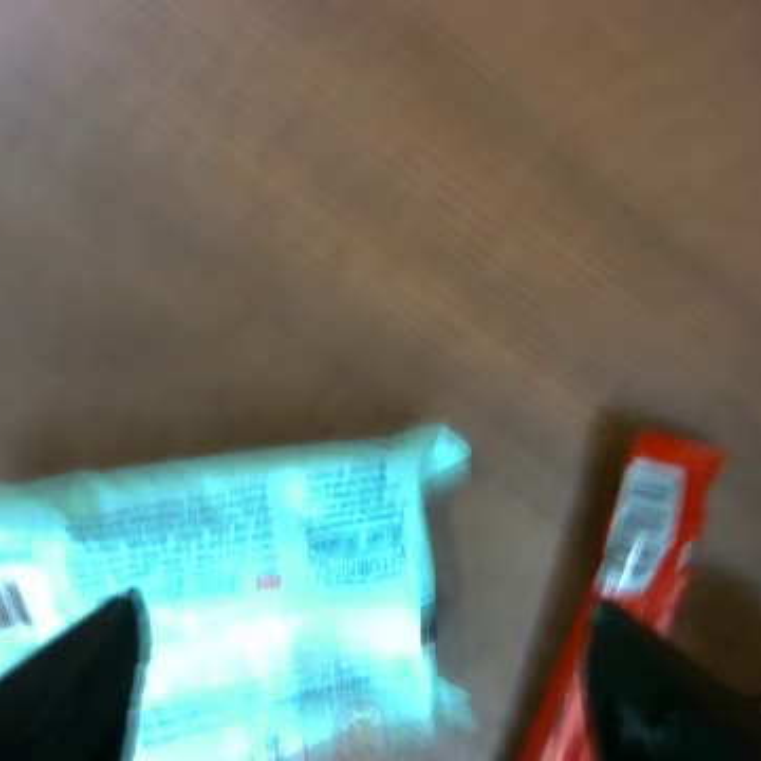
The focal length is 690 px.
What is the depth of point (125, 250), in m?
0.157
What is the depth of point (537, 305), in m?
0.170
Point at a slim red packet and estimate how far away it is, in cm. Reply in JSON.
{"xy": [673, 466], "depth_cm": 17.4}
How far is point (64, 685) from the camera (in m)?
0.070
